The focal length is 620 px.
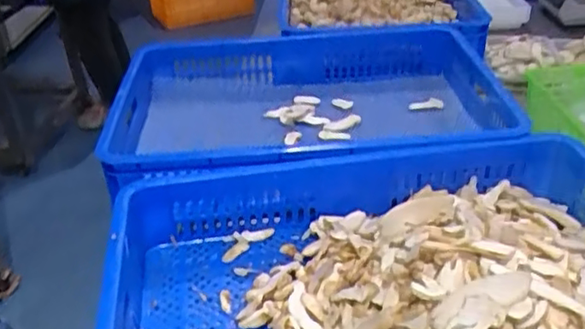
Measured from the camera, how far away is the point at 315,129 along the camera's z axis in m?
0.965

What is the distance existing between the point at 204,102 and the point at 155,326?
469 millimetres

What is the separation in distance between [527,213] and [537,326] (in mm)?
256

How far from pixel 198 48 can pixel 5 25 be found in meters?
1.589

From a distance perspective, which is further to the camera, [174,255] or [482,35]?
[482,35]

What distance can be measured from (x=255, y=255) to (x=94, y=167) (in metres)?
1.507

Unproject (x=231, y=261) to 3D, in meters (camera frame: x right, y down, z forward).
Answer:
(-0.075, 0.119, 0.757)

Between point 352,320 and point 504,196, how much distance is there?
28.6 cm

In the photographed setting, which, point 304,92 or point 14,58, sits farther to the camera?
point 14,58

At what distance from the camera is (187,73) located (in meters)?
1.073

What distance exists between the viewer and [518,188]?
793 millimetres

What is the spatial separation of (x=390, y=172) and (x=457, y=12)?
501 mm

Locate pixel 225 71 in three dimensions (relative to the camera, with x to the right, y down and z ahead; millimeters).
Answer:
(-119, -166, 1099)

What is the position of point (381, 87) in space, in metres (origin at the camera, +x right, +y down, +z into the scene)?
(0.150, -0.129, 1.040)

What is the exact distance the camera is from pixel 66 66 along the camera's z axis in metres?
2.313

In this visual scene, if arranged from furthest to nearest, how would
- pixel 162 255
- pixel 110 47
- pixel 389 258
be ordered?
pixel 110 47, pixel 162 255, pixel 389 258

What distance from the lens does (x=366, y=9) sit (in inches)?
46.42

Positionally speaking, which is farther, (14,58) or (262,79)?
(14,58)

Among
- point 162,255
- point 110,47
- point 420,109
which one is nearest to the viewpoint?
point 162,255

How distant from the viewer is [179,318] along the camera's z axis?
0.692m

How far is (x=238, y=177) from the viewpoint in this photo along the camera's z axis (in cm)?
75.8

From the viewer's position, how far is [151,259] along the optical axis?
763 mm

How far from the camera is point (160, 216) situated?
77.2 cm
